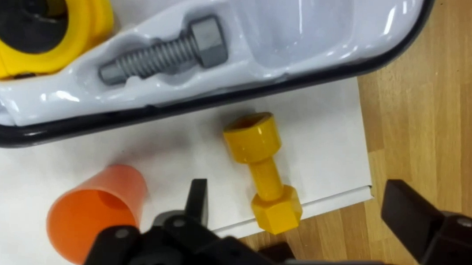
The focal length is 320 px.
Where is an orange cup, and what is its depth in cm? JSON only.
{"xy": [100, 205], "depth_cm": 19.5}
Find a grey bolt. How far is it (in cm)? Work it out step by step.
Position in the image: (200, 46)
Opposite edges: (99, 74), (223, 38)
Span in the image = sqrt((223 - 99)^2 + (74 - 38)^2) = 129 px
Physical span: about 5.4 cm
Distance = focal length * physical span / span in the image = 320 * 5.4 / 129 = 13.4 cm
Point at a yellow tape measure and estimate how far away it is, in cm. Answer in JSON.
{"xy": [31, 29], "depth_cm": 12.3}
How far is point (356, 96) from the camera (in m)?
0.195
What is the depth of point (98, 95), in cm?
13.2
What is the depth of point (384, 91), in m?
0.317
